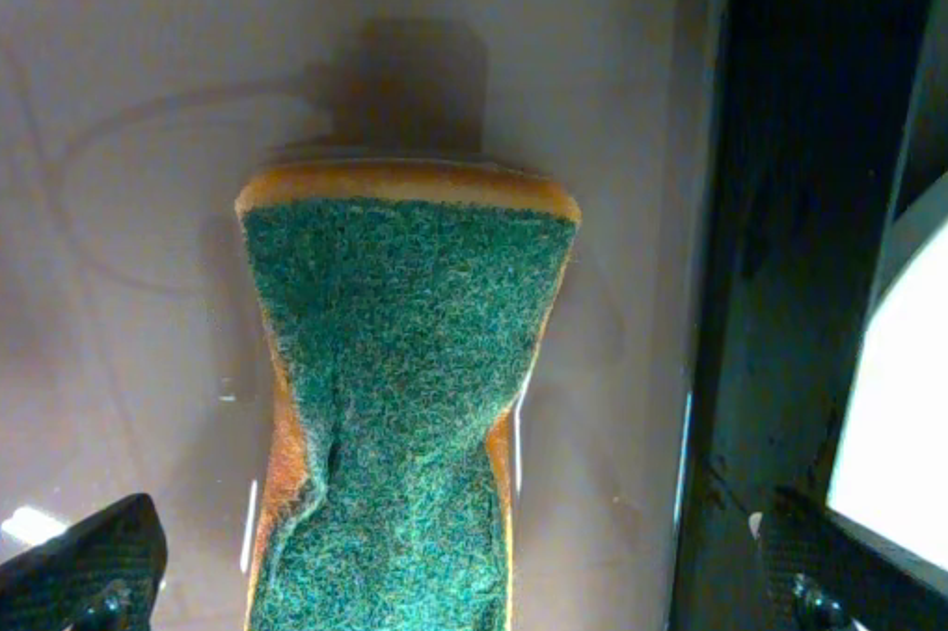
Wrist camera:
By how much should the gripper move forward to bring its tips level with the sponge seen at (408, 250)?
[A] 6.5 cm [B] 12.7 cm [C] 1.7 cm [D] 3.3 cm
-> [C]
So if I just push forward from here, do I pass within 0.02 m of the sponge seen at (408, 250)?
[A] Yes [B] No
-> [B]
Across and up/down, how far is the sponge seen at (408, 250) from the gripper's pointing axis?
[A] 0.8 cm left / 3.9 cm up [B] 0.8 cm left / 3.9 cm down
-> [A]
